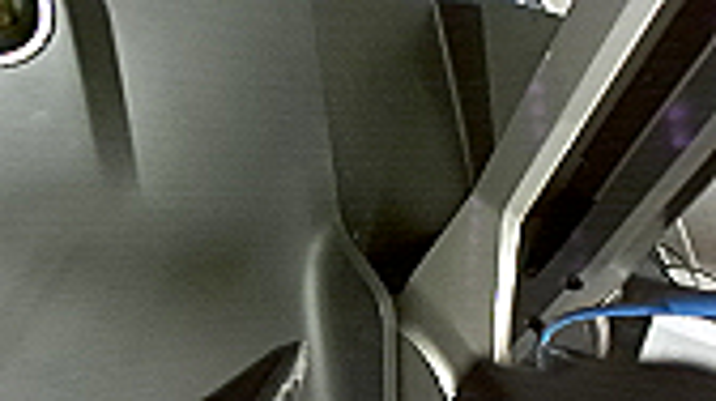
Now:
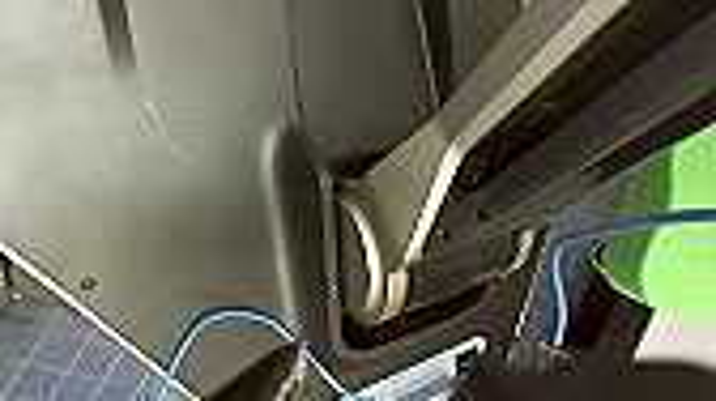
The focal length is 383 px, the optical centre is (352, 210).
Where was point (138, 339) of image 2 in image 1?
out of view
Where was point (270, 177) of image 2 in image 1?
[314, 306]
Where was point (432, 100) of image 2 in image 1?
[467, 174]
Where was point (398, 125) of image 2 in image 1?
[437, 210]
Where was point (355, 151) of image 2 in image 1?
[395, 246]
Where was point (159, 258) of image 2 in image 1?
out of view
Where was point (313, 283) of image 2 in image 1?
out of view
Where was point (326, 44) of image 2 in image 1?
[361, 122]
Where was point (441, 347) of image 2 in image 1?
out of view
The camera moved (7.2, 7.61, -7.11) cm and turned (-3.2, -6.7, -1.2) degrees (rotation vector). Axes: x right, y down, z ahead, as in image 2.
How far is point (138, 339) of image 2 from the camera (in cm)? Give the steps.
Same point in image 1: out of view, so can't triangulate
Estimated depth ≈ 29.0 cm
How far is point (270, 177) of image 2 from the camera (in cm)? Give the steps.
Same point in image 1: (314, 306)
Lens distortion: small
Corrected for the turn = (314, 306) rotated by (3.2, 6.7, 1.2) degrees = (357, 283)
Disparity in y = 283 - 177 = 106 px
Pixels from centre = 283 - 210 = 73 px
Depth = (focal length · move down - pixels from centre · move ahead) / disparity = (383 · 7.61 - 73 · (-7.11)) / 106 = (2914.63 - (-519.03)) / 106 = 3433.66 / 106 = 32.4 cm
